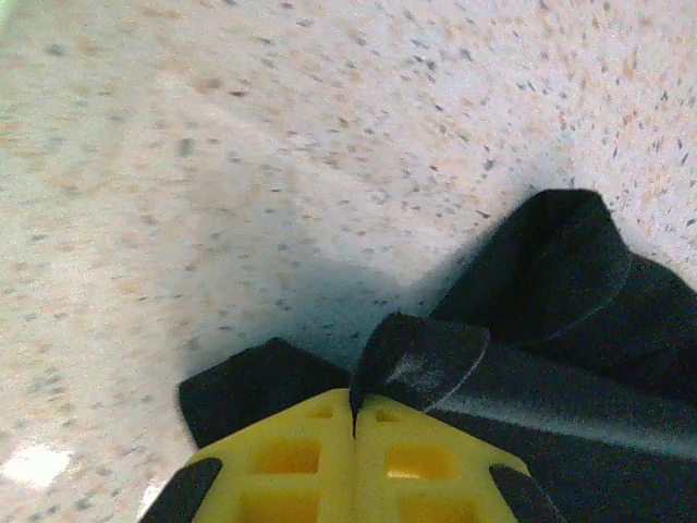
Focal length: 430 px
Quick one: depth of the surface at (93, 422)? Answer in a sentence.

Along the camera's viewing axis, the surface at (93, 422) is 5 inches out.

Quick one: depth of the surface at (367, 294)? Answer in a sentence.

Along the camera's viewing axis, the surface at (367, 294) is 5 inches out.

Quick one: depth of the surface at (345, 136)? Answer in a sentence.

Along the camera's viewing axis, the surface at (345, 136) is 5 inches out.

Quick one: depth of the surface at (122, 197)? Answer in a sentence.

Along the camera's viewing axis, the surface at (122, 197) is 5 inches out.

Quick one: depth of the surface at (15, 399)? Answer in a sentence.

Along the camera's viewing axis, the surface at (15, 399) is 5 inches out.

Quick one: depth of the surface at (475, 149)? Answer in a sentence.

Along the camera's viewing axis, the surface at (475, 149) is 5 inches out.

